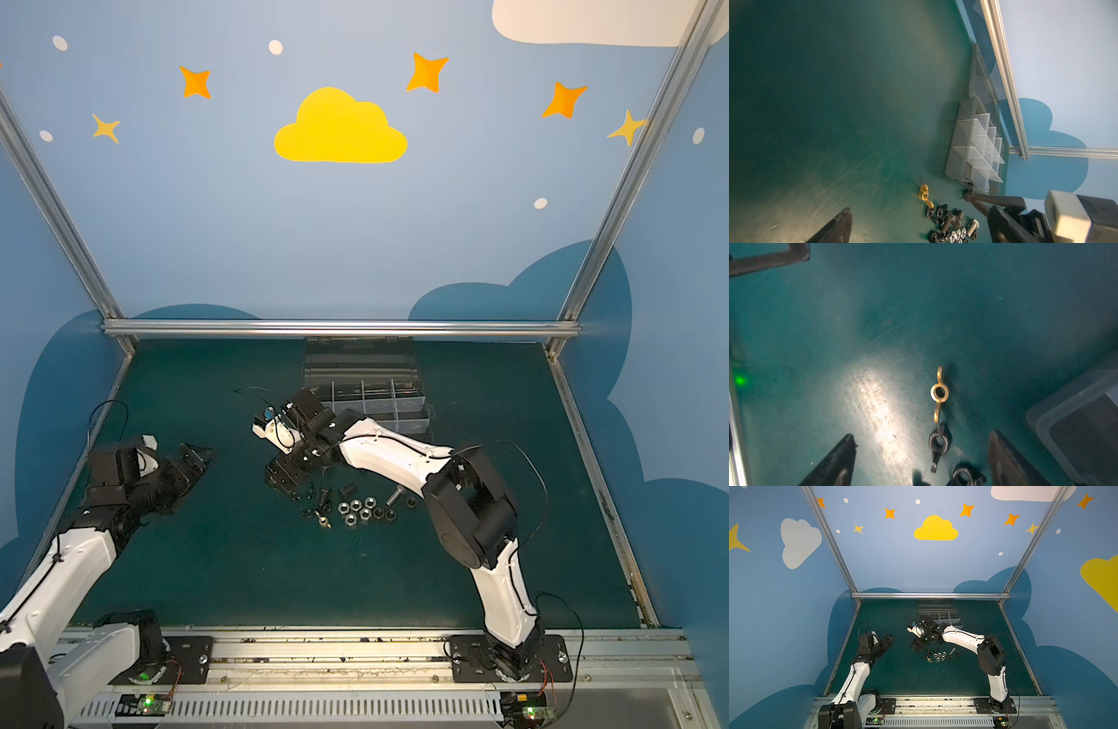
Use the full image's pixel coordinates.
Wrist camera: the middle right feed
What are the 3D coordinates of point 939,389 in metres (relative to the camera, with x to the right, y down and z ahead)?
(0.016, 0.023, 0.176)

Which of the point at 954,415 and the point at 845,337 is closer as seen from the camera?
the point at 954,415

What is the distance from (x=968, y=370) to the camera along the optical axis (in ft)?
0.582

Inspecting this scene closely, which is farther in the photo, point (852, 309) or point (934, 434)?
point (852, 309)

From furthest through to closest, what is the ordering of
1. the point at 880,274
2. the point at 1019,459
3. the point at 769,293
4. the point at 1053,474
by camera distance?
the point at 769,293
the point at 880,274
the point at 1053,474
the point at 1019,459

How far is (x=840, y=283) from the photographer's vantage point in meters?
0.219

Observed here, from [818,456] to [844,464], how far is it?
157mm

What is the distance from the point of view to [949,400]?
0.586 ft

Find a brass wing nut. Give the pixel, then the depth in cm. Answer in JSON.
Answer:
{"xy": [939, 392], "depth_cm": 17.6}

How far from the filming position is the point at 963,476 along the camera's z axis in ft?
0.556

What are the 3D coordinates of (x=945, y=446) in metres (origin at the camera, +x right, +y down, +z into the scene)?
(0.020, 0.073, 0.172)

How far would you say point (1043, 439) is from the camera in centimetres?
12.1

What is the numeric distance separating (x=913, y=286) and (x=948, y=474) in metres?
0.191

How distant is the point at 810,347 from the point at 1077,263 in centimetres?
31.3

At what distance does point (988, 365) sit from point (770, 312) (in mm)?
310

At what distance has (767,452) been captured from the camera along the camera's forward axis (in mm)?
218

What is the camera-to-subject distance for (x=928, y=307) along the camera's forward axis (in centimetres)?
19.1

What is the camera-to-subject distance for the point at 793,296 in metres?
0.233
